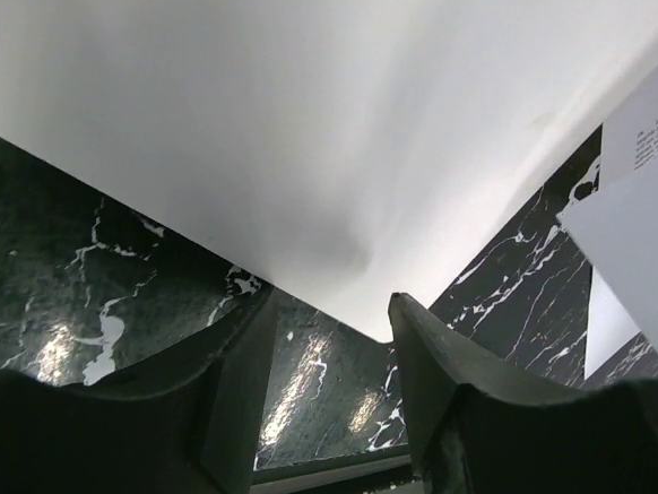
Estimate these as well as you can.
1. Tell me if the spot at pixel (655, 0) is nearer to the camera than 40 cm.
yes
2. Depth reading at the spot at pixel (346, 234)?
15.5 cm
3. Measure the straight-line distance from the spot at pixel (441, 479) to the spot at pixel (346, 234).
8.8 cm
4. 29 cm — is the spot at pixel (392, 97) closer than that to the camera?
yes
